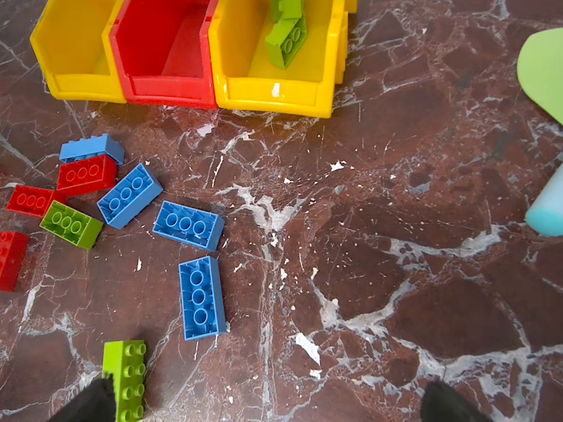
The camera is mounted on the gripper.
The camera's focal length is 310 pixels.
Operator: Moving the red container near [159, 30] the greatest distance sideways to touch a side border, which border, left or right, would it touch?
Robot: right
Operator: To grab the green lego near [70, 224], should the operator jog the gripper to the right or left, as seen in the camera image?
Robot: left
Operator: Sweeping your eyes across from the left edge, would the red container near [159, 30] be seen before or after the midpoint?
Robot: before
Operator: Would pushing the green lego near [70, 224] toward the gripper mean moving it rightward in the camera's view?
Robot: yes
